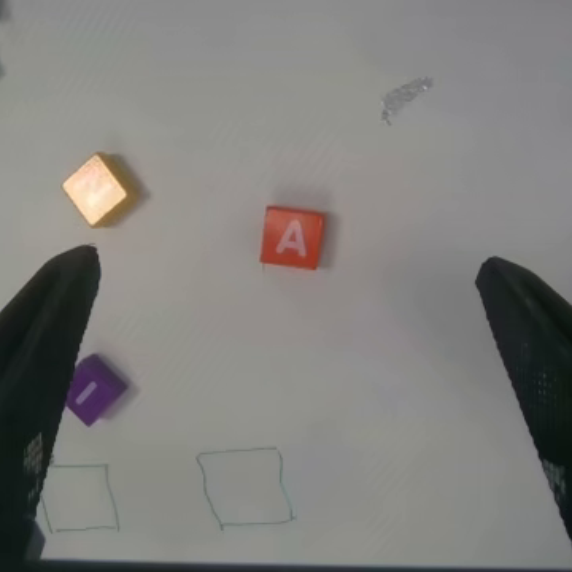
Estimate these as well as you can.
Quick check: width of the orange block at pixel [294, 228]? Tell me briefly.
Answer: My estimate is 2.9 cm.
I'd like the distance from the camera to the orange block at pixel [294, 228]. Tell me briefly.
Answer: About 26.5 cm from the camera.
